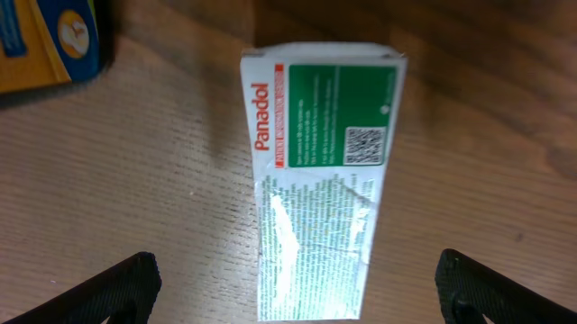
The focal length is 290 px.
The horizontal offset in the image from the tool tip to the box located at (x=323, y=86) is 1 cm right.
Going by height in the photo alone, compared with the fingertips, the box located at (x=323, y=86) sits higher.
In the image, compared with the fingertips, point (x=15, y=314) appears lower.
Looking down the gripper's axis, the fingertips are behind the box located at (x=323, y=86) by 2 cm.
